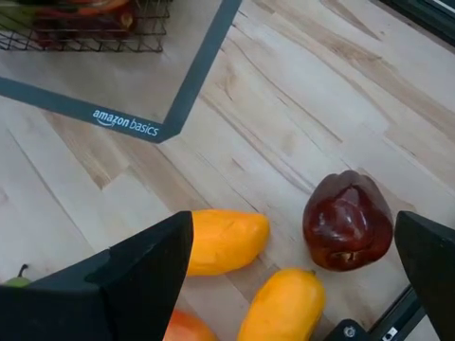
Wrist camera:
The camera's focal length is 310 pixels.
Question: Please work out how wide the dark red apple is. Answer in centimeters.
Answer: approximately 7.2 centimetres

